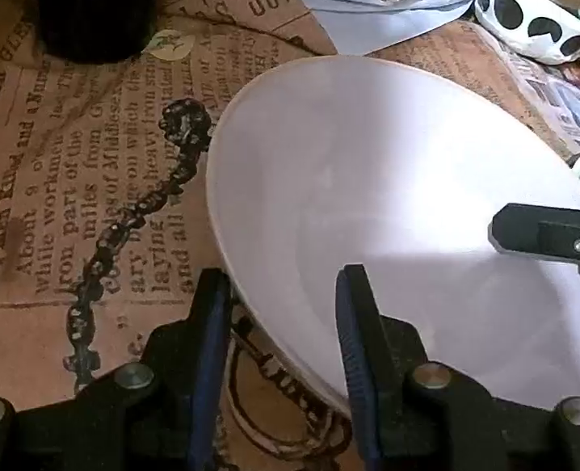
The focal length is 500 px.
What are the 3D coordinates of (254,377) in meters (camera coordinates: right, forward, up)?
(-0.011, 0.155, -0.046)

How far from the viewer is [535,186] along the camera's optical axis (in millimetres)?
191

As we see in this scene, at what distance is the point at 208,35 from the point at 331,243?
14.9 cm

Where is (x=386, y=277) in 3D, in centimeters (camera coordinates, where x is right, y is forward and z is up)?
(3.7, 18.9, -1.7)

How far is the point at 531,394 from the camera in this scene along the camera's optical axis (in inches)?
5.54

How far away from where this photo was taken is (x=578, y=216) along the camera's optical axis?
16.3cm

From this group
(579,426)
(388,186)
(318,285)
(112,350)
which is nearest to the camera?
(579,426)

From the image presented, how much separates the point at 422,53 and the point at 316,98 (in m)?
0.21

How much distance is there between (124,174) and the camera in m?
0.19

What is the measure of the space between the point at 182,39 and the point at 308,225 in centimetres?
14.0

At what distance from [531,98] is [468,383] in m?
0.35

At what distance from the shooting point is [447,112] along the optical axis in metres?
0.20

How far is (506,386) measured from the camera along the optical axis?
149 mm

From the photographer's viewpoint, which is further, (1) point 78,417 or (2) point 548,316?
(2) point 548,316

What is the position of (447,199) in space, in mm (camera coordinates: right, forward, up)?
(69, 209, 15)

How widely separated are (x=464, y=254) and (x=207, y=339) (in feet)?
0.44

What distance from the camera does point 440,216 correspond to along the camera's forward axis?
0.21 meters

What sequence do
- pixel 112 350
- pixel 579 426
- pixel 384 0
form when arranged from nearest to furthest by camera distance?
pixel 579 426 → pixel 112 350 → pixel 384 0

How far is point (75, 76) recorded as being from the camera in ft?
0.77

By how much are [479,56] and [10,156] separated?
13.91 inches

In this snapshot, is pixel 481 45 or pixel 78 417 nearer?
pixel 78 417

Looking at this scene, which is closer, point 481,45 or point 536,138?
point 536,138

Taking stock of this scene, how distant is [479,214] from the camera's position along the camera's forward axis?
0.673ft
